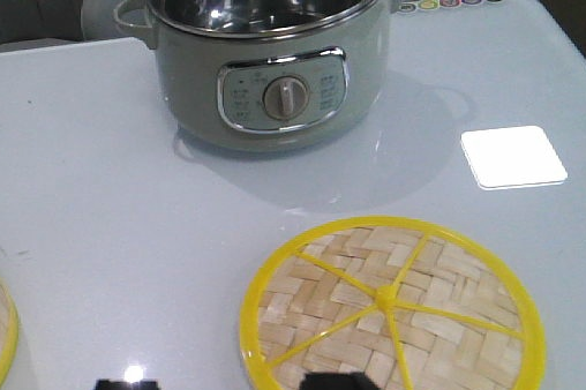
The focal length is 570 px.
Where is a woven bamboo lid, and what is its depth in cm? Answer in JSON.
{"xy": [399, 300], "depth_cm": 41.6}
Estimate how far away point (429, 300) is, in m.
0.42
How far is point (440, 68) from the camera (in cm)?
66.6
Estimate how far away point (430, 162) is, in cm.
56.8
